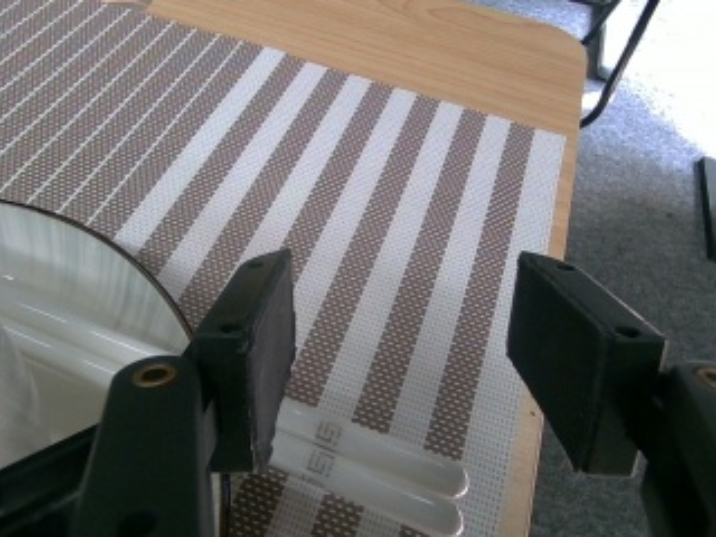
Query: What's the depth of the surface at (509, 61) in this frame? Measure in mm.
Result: 248 millimetres
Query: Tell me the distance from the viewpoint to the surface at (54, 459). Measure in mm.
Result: 60 millimetres
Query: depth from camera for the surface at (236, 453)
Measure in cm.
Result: 7.4 centimetres
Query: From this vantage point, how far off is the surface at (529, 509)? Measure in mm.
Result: 137 millimetres
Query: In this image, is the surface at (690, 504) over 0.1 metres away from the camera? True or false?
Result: False
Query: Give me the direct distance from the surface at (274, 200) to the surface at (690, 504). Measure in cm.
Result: 15.7 centimetres
